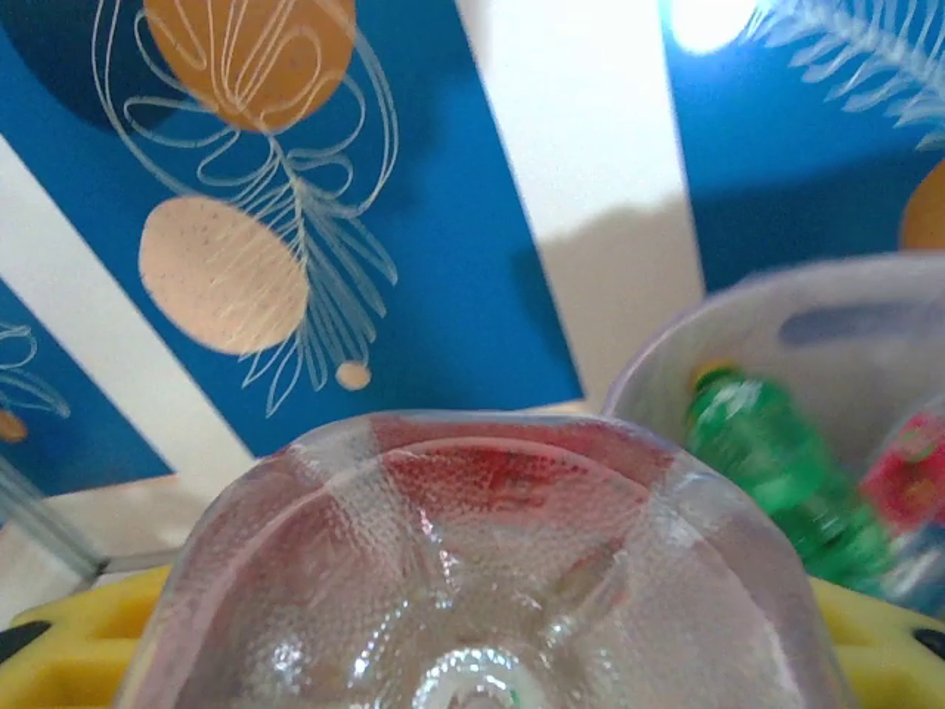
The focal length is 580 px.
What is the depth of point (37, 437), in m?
0.75
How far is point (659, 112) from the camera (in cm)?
41.4
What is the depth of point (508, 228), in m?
0.48
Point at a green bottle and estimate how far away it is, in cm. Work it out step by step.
Pixel: (746, 429)
Edges: (695, 377), (883, 570)
Size in pixels = sqrt((883 - 695)**2 + (570 - 377)**2) = 269 px
Physical size ~ 13.9 cm
Depth = focal length * physical size / size in pixels = 580 * 13.9 / 269 = 30.0 cm
